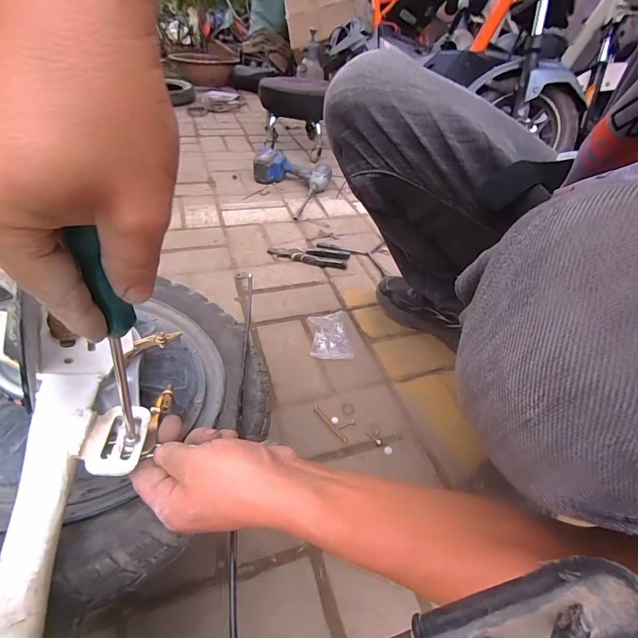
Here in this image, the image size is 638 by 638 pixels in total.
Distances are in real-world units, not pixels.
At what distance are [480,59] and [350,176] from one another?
3.901 feet

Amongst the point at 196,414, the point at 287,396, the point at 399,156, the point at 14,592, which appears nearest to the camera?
the point at 14,592

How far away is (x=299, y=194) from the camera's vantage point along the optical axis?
115.3 centimetres

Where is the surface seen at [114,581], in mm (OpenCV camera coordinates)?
(-142, 183, 244)

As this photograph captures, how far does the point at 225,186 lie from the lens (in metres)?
1.17

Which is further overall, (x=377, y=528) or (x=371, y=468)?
(x=371, y=468)

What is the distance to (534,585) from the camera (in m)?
0.13

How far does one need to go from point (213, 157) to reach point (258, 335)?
95.6 cm

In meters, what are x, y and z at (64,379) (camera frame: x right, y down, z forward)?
(-0.190, 0.046, 0.271)

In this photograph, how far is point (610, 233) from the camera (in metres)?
0.12

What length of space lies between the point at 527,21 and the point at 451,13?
3.254 feet

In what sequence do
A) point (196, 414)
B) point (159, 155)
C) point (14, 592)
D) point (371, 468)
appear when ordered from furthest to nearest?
point (371, 468), point (196, 414), point (14, 592), point (159, 155)

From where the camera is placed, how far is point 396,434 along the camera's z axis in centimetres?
52.9

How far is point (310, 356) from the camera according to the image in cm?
63.9

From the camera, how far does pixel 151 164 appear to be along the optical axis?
0.14m

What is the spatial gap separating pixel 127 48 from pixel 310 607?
0.47m

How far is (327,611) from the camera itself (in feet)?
1.23

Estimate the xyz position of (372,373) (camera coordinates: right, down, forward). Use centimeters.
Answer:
(9.5, 9.6, 61.5)

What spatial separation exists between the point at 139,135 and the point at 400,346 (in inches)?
23.49

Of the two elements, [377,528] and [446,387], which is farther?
[446,387]

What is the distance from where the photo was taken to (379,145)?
41.3cm

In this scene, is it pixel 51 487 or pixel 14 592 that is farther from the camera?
pixel 51 487

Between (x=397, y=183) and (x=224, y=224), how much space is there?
0.67 metres
